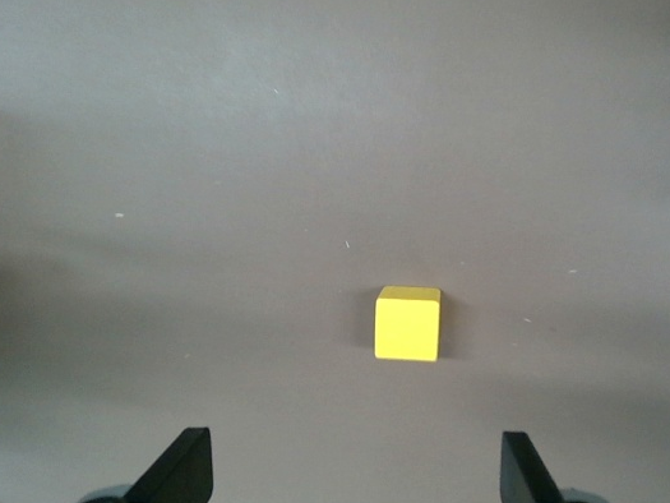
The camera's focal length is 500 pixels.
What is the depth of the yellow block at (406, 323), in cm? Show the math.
Actual size ≈ 6.0 cm
Edge pixels: (405, 358), (409, 287)
Apparent size = √((409 - 405)² + (358 - 287)²) = 71 px
Distance = focal length · actual size / apparent size = 500 · 6.0 / 71 = 42.3 cm
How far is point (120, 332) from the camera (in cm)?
48.6
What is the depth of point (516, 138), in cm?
40.3
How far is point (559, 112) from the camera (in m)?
0.394
